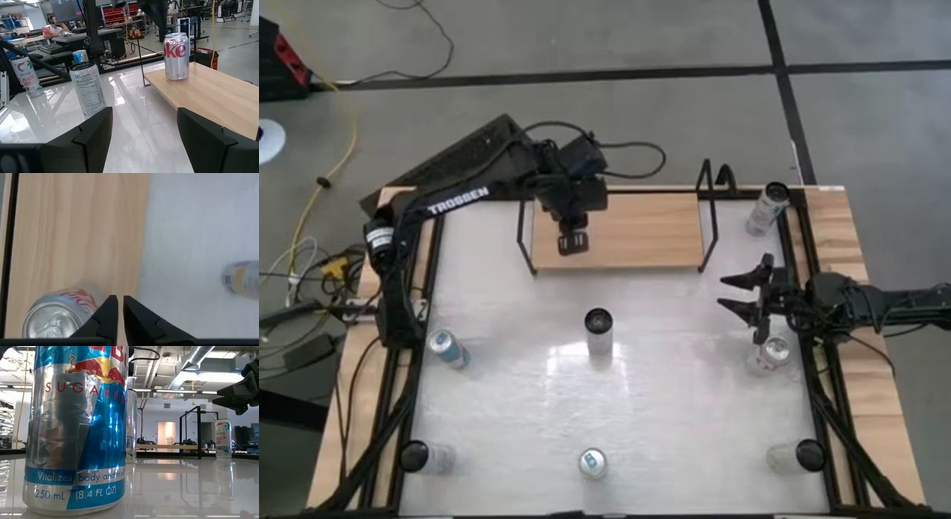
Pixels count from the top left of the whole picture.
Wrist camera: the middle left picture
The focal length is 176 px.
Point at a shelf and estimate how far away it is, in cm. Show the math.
Pixel: (75, 238)
Endpoints: (12, 249), (140, 261)
Apparent size = sqrt((140 - 12)^2 + (261 - 249)^2) = 129 px
Real size ≈ 19.5 cm
Depth = focal length * real size / apparent size = 176 * 19.5 / 129 = 26.6 cm
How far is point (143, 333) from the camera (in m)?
0.065
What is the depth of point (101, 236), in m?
0.251
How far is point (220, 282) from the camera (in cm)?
30.4
